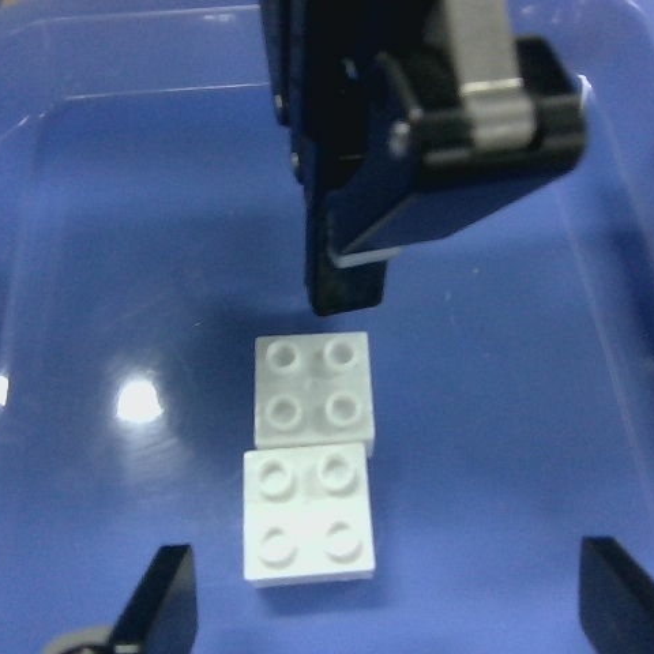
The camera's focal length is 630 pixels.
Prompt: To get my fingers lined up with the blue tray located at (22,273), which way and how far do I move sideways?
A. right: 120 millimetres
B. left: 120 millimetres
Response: B

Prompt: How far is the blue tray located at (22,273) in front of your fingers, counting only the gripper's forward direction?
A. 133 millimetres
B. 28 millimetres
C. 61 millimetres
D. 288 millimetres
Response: C

